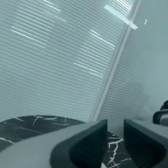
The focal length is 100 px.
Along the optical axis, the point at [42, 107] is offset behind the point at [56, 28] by 10cm.
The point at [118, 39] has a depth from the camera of 69cm.
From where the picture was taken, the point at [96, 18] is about 62cm away.
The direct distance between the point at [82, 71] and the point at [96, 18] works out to 40cm.
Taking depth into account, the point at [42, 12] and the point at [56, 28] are 14cm apart.
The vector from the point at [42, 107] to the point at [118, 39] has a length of 75cm.
